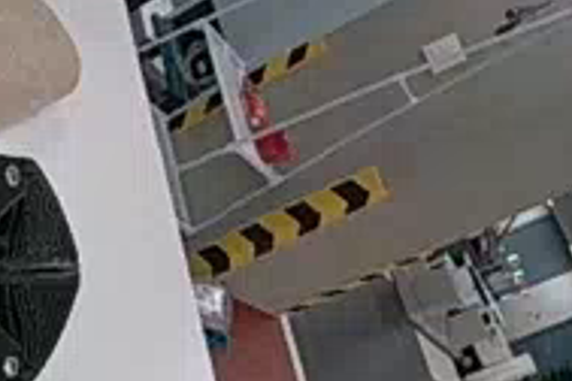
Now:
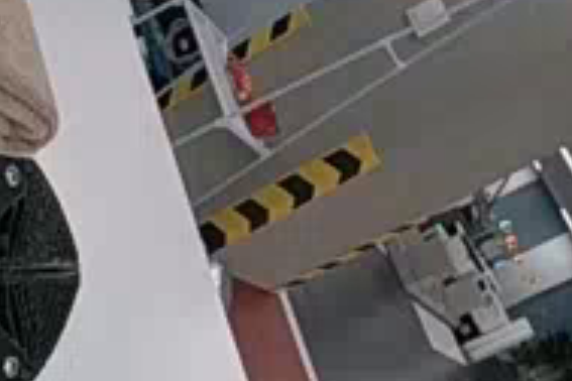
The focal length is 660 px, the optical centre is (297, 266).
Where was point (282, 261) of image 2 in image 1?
[286, 287]
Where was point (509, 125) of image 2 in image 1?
[520, 166]
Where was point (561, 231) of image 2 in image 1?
[569, 268]
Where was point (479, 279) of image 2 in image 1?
[484, 312]
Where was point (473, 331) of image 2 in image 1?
[475, 364]
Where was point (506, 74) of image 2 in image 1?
[519, 115]
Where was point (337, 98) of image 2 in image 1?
[349, 129]
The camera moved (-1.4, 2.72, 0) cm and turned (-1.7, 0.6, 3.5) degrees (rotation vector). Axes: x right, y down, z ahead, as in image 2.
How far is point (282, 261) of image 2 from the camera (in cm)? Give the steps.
Match in image 1: (286, 287)
Lens distortion: small
With the camera's turn undone = (286, 287) rotated by (1.7, -0.6, -3.5) degrees = (280, 268)
Parallax in y = 268 - 261 = 7 px, too small to triangulate
Depth ~ 279.2 cm
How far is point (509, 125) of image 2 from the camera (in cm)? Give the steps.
Match in image 1: (520, 166)
Lens distortion: small
With the camera's turn undone = (520, 166) rotated by (1.7, -0.6, -3.5) degrees = (506, 133)
Parallax in y = 133 - 125 = 8 px, too small to triangulate
Depth ~ 240.4 cm
